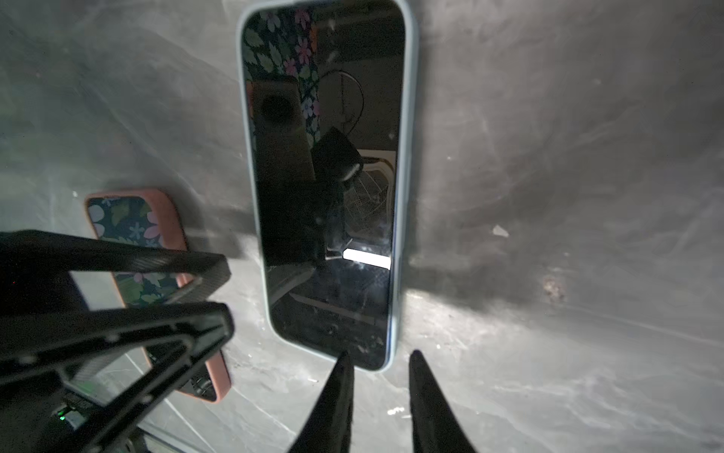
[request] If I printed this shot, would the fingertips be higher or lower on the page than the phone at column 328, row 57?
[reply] Lower.
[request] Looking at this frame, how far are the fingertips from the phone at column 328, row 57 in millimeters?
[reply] 109 mm.
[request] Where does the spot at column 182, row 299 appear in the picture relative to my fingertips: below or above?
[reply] Above.
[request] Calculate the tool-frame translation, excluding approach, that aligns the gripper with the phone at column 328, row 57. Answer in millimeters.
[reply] Left by 17 mm and up by 96 mm.
